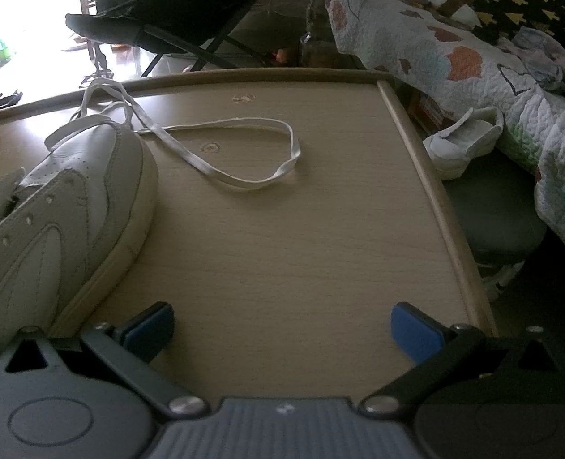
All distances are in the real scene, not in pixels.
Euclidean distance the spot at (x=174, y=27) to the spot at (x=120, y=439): 35.5 in
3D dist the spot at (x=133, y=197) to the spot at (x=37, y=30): 136.8 in
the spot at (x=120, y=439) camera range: 1.7 in
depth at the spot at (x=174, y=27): 28.0 in
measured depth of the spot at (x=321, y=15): 42.2 in
